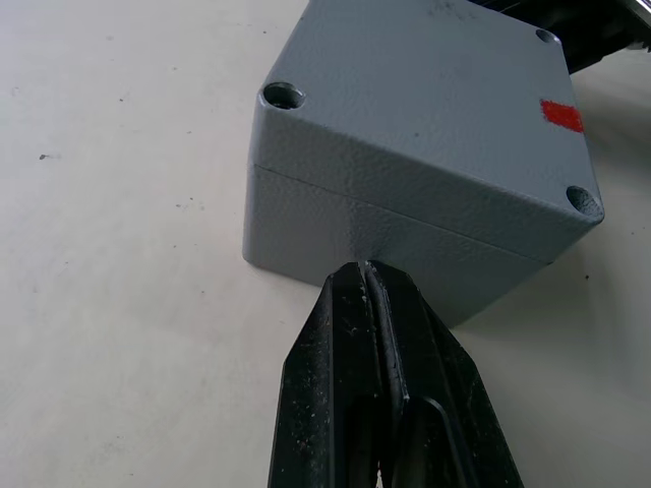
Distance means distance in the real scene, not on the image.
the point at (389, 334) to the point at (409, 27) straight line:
3 inches.
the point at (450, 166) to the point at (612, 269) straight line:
5 inches.
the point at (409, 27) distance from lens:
4 inches.
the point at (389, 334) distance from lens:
3 inches.
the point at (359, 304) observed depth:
3 inches.
